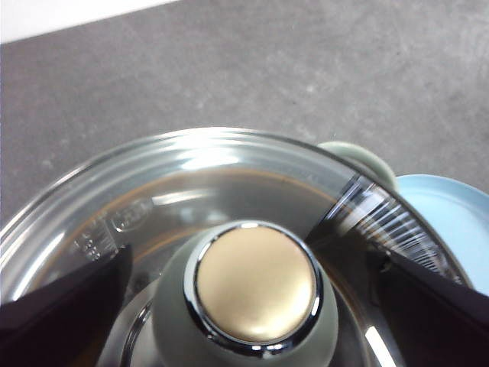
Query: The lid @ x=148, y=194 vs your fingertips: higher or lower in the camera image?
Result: Higher.
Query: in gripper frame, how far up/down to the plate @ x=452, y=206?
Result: Down: 8.2 cm.
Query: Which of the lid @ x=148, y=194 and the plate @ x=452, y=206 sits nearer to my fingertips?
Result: The lid.
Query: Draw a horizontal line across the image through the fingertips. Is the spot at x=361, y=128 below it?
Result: No.
